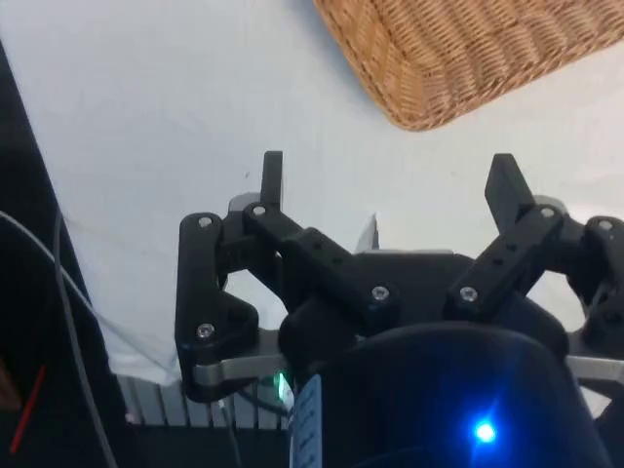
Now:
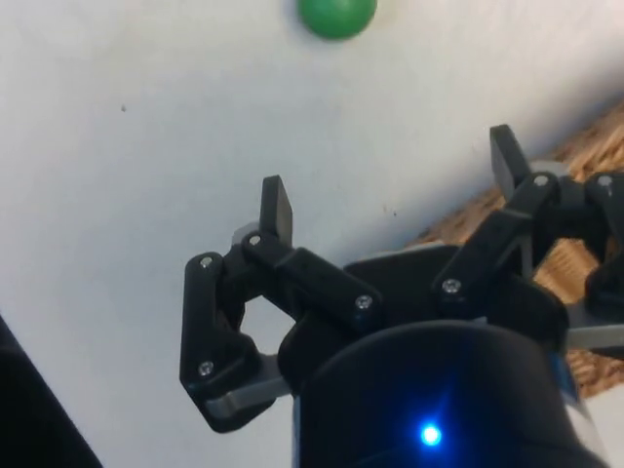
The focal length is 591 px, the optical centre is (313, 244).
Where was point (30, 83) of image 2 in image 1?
out of view
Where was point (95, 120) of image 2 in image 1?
out of view
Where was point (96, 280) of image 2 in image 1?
out of view
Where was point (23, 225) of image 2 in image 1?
out of view
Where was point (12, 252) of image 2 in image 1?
out of view
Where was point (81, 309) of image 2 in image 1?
out of view
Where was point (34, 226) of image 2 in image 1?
out of view
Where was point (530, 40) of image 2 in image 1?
out of view
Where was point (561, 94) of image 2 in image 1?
out of view
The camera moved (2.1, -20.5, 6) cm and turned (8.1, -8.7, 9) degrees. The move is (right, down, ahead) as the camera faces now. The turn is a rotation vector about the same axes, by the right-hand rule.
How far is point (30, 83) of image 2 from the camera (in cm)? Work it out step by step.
In image 1: out of view, so can't triangulate
Depth: about 38.0 cm
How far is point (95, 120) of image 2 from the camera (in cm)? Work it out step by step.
In image 1: out of view, so can't triangulate
Depth: about 39.3 cm
